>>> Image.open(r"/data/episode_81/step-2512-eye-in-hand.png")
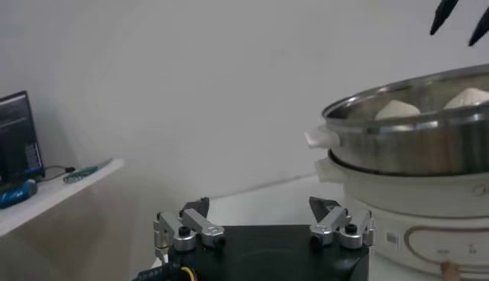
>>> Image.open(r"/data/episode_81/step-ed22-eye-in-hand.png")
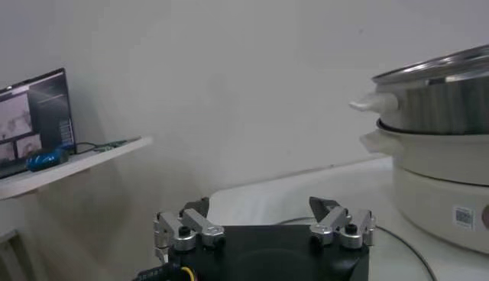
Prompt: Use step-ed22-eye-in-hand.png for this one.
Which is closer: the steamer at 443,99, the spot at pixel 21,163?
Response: steamer at 443,99

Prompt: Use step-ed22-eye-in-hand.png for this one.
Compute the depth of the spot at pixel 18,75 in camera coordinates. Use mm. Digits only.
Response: 810

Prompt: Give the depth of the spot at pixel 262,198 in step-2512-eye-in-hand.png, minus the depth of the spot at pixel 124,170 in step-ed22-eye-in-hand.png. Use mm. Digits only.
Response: -128

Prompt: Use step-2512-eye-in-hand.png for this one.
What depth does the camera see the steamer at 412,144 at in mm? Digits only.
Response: 275

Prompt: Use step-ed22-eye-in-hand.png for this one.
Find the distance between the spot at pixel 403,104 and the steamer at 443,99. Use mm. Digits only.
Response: 49

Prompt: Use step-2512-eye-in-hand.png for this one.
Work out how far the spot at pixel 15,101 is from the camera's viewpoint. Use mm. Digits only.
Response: 711

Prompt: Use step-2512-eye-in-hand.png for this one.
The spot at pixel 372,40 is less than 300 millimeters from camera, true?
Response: Nope.

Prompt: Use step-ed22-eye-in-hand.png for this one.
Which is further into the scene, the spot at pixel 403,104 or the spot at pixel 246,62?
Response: spot at pixel 246,62

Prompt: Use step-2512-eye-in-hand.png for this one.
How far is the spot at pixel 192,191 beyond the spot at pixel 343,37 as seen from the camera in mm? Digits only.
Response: 137

